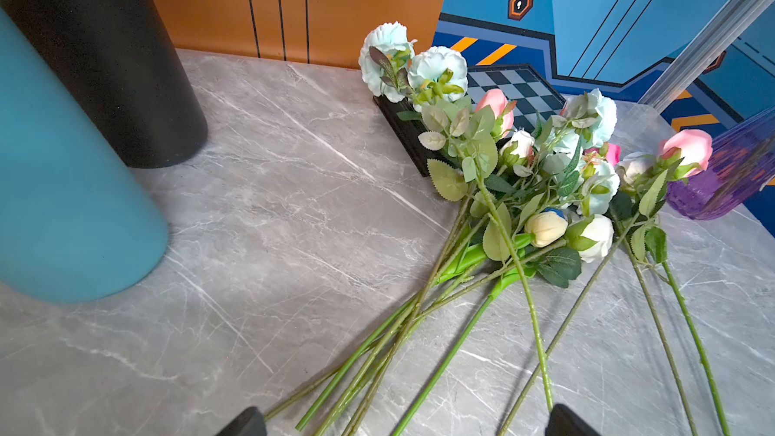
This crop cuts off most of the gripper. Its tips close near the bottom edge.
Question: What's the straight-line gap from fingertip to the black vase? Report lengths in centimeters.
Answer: 31.6 cm

